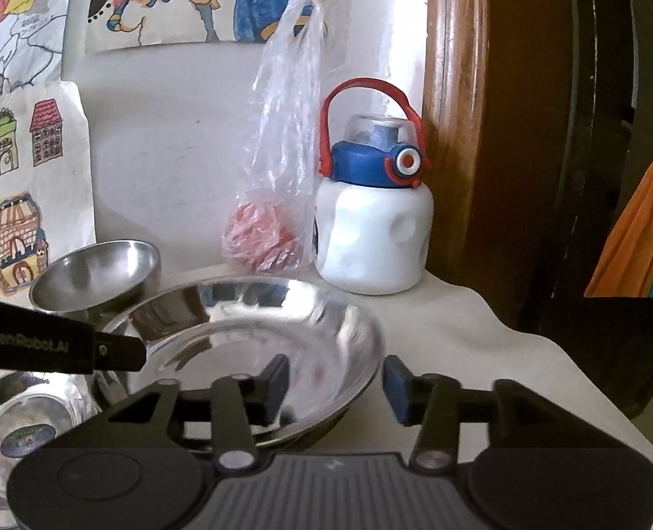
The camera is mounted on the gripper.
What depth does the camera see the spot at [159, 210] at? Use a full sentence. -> In camera coordinates, the spot at [159, 210] has a depth of 31.1 cm.
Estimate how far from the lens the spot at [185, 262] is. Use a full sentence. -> Looking through the camera, the spot at [185, 262] is about 34.1 cm away.
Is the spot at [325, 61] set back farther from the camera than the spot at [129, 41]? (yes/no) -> yes
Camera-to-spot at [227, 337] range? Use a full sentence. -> The camera sees the spot at [227, 337] at a depth of 20.4 cm.
